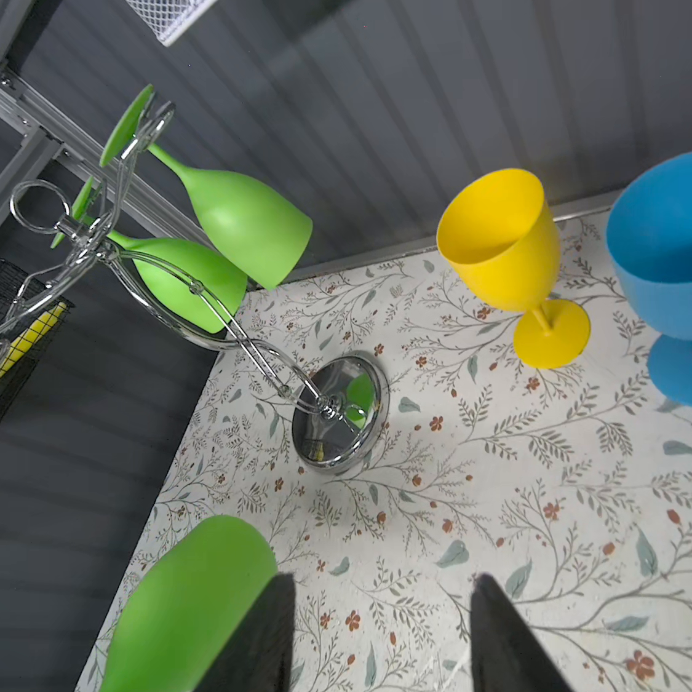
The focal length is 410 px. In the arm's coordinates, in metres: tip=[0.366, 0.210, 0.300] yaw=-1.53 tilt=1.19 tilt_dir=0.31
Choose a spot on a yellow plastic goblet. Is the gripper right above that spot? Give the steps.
Yellow plastic goblet: at (496, 232)
Where the gripper would land: (602, 654)
Gap right in the image ≈ 0.020 m (as if seen from straight overhead; perspective puts the point's pixel left of the landing spot)
Gap up in the image ≈ 0.279 m
Image right, in the arm's axes = (cos(yaw), sin(yaw)) = (cos(-1.53), sin(-1.53)) = (0.041, -0.999)
Image up, in the arm's axes = (-sin(yaw), cos(yaw)) = (0.999, 0.041)
Move = gap right × image right + gap up × image up = 0.020 × (0.041, -0.999) + 0.279 × (0.999, 0.041) = (0.280, -0.009) m
Goal = tip + move = (0.366, 0.210) + (0.280, -0.009) = (0.646, 0.201) m
Distance to move = √(0.280² + (-0.009)²) = 0.280 m
Lined up (within 0.02 m)? 0.280 ≥ 0.02, so no
